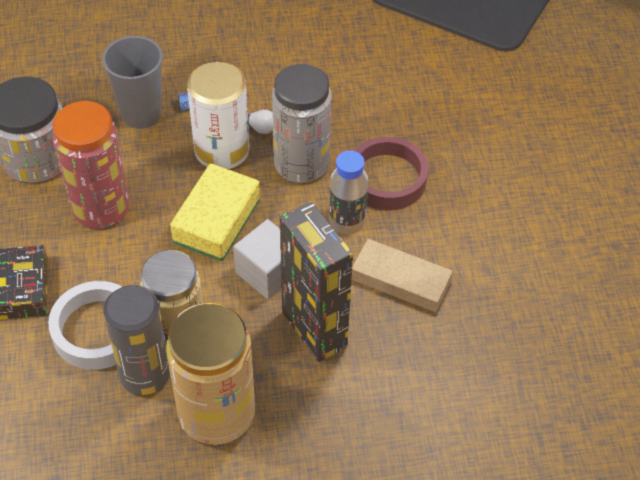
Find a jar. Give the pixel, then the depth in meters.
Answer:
(211, 373), 1.096 meters

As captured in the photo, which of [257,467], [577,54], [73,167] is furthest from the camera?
[577,54]

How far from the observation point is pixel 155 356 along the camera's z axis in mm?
1191

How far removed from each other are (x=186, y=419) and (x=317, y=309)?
0.17m

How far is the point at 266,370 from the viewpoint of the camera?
1262 millimetres

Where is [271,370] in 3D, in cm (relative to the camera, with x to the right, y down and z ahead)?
(-5.1, 13.8, 126.2)

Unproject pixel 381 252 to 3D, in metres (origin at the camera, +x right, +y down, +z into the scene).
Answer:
(0.068, 0.014, 1.328)

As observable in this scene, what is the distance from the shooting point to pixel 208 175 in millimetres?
1371

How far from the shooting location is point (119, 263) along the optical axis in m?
1.34

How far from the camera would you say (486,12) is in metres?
1.57

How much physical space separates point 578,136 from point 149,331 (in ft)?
2.01

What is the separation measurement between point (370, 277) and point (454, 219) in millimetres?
140

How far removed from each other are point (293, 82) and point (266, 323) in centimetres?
26.7

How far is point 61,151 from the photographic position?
126.6 cm

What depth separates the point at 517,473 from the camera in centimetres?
119.5

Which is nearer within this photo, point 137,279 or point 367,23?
point 137,279

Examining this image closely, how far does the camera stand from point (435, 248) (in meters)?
1.36

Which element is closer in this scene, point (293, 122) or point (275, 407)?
point (275, 407)
